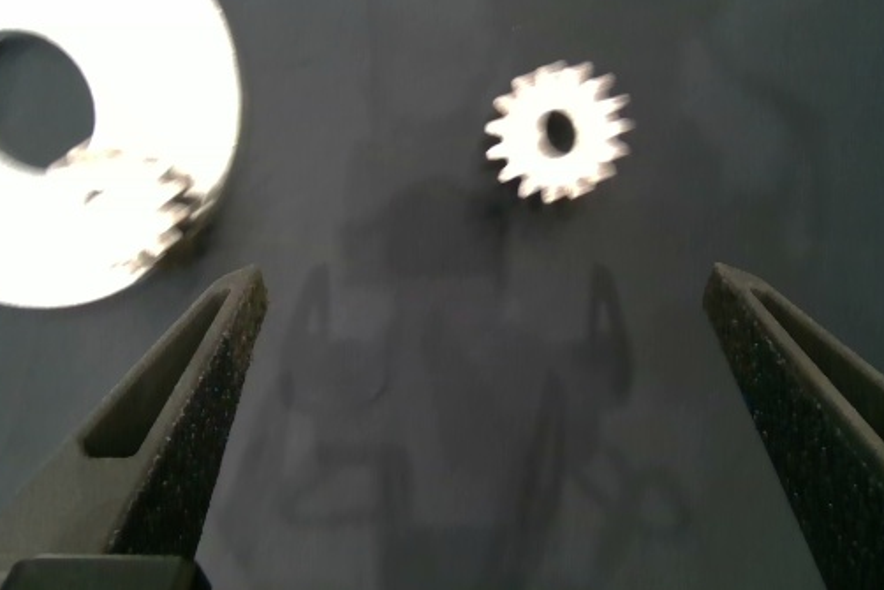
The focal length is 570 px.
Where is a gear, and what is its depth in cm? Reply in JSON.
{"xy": [559, 125], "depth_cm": 19.5}
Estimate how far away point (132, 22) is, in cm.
19.1
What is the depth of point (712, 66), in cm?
19.8
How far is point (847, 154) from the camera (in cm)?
20.3
